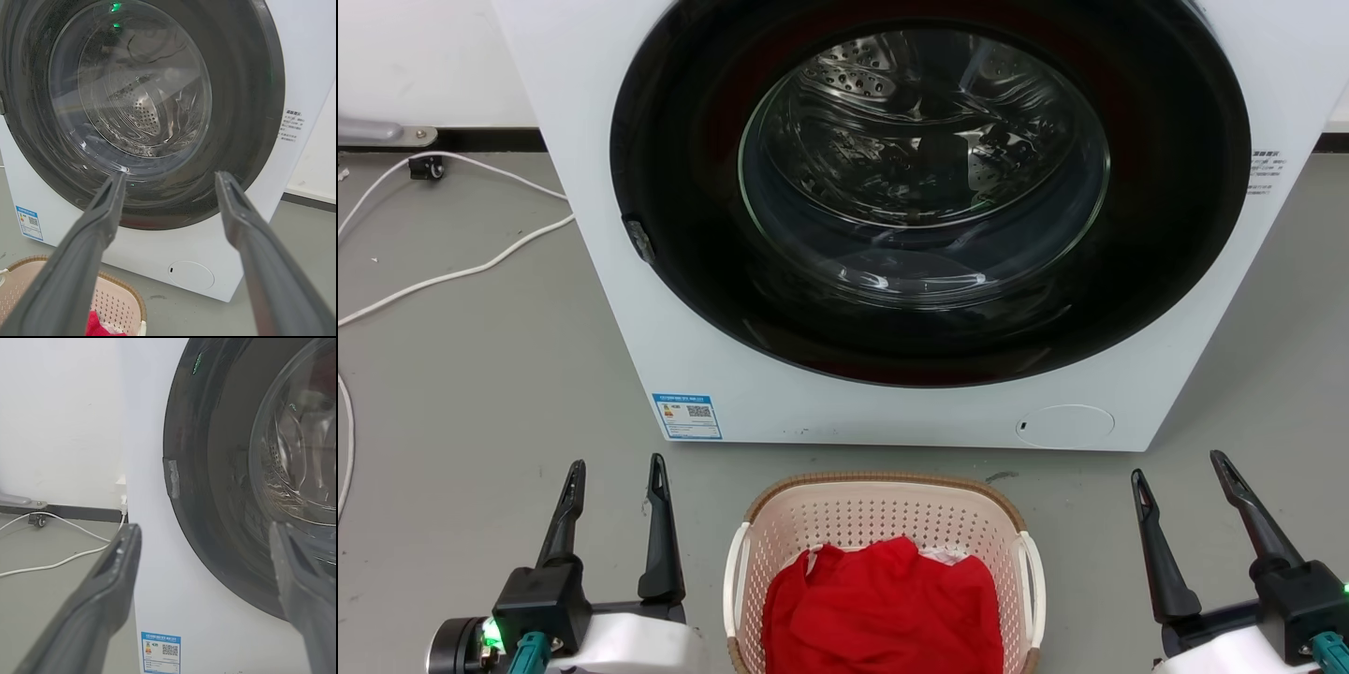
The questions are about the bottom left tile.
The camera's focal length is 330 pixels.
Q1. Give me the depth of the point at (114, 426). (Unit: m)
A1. 1.073 meters

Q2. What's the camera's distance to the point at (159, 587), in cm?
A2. 52.2 centimeters

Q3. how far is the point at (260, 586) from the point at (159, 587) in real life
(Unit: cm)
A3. 16.3 centimeters

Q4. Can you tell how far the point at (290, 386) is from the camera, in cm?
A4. 36.5 centimeters

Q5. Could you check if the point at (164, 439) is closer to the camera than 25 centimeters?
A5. No

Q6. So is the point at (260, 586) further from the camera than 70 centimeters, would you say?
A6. No

